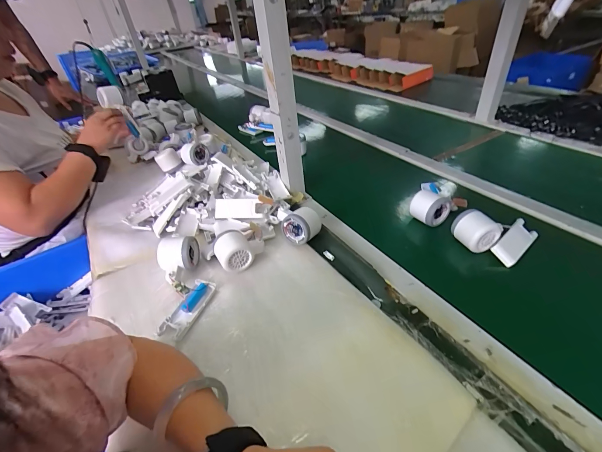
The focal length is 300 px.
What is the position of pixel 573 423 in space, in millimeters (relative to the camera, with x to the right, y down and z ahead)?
(280, 203, 309)

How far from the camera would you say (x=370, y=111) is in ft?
4.870

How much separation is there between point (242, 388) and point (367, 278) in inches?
9.35

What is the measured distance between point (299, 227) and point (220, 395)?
0.297 m

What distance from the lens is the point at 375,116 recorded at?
4.851 feet

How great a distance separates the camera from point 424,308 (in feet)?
1.410

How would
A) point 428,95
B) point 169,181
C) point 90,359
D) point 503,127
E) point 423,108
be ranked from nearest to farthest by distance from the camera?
1. point 90,359
2. point 169,181
3. point 503,127
4. point 423,108
5. point 428,95

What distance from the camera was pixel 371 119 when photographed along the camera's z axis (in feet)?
4.903

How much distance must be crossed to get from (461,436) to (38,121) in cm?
93.7

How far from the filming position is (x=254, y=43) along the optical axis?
2306 millimetres

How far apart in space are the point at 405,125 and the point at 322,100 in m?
0.531

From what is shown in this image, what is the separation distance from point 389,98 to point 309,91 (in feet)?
1.318

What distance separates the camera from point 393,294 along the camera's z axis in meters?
0.451

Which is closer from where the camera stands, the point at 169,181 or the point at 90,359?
the point at 90,359

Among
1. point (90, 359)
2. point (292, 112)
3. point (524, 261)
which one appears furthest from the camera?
point (292, 112)

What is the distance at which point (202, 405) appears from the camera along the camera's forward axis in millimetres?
282

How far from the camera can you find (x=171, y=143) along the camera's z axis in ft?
2.826

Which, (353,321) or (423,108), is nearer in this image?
(353,321)

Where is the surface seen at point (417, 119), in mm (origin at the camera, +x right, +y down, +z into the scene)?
(441, -402, 1135)

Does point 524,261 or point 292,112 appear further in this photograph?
point 292,112

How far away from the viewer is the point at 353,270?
1.619ft

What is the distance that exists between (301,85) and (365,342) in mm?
1484

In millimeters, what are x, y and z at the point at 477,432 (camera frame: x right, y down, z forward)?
(178, 209, 304)
